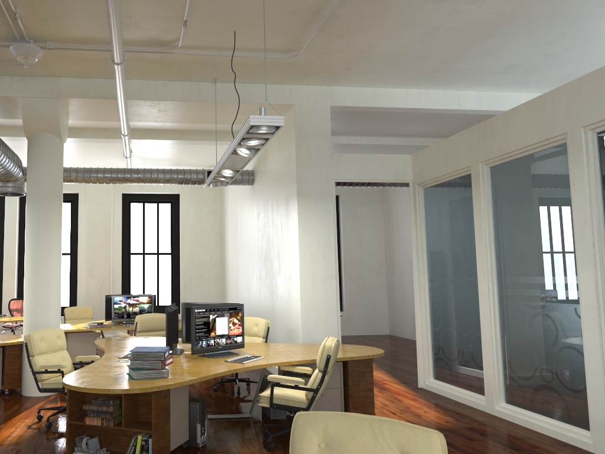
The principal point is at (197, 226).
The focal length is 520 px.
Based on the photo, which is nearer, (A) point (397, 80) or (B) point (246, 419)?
(B) point (246, 419)

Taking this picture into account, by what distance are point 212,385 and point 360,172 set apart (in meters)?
3.86

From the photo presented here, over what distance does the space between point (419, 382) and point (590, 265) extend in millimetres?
3401

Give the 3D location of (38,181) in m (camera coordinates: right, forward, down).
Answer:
(-2.28, 7.50, -0.65)

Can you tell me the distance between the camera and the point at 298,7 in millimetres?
5552

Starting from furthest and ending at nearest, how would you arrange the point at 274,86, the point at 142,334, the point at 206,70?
the point at 142,334, the point at 274,86, the point at 206,70

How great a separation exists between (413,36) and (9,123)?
688 centimetres

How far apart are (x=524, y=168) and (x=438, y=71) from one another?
7.43 ft

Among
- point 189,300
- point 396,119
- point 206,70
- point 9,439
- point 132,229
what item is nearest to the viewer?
point 9,439

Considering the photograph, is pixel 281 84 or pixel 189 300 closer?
pixel 281 84

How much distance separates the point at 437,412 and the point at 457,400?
2.54 feet

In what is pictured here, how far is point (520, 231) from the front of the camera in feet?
18.8

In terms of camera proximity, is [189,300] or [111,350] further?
[189,300]

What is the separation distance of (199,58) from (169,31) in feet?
2.75

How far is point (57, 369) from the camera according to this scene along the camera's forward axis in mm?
5996

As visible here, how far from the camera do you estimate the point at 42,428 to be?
562 cm

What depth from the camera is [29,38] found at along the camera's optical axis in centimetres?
622

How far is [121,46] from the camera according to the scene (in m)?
5.54

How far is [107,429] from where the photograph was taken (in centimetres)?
462

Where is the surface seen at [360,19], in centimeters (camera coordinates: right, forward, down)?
(181, 582, -231)

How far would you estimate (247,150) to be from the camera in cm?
532

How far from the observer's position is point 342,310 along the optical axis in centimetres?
1480

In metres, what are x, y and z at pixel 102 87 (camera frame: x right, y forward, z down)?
(-1.36, 7.45, -1.99)
